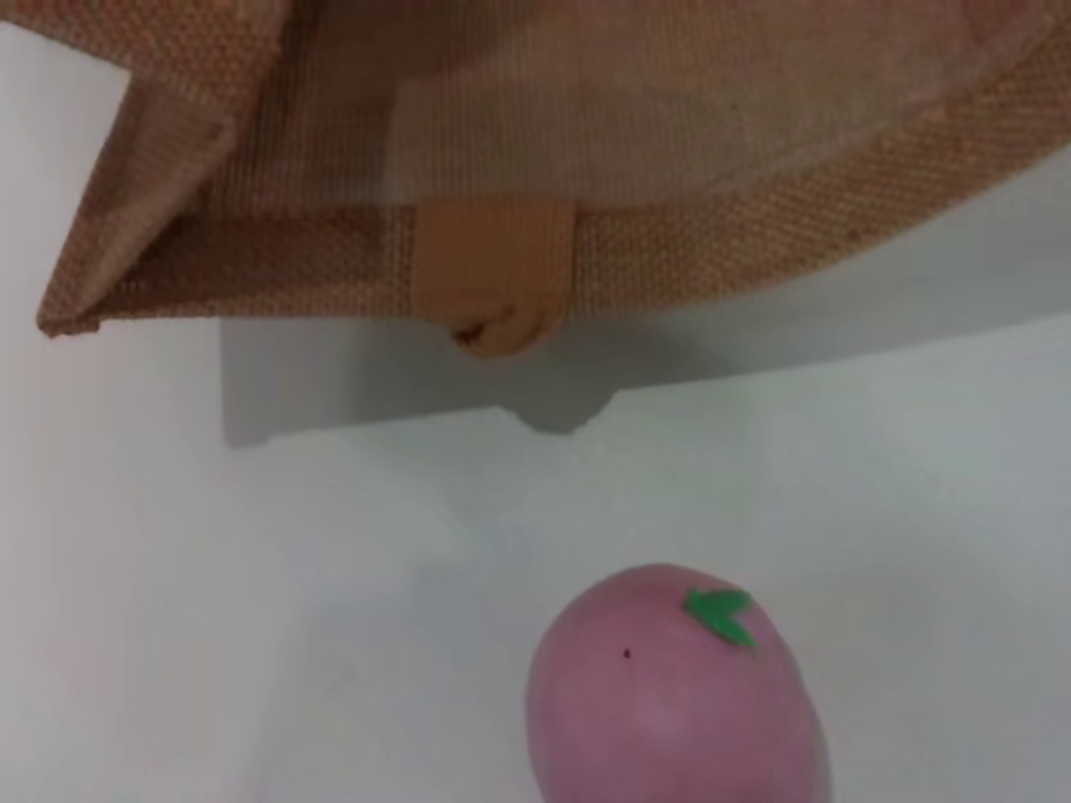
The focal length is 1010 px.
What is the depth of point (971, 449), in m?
0.272
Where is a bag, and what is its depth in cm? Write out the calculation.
Pixel: (496, 171)
Opposite edges: (92, 178), (1001, 178)
Apparent span = 1001 - 92 = 909 px
Actual span ~ 21.8 cm
Distance from the camera = focal length * actual span / apparent span = 1010 * 21.8 / 909 = 24.2 cm
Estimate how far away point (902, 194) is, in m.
0.251
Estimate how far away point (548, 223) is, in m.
0.255
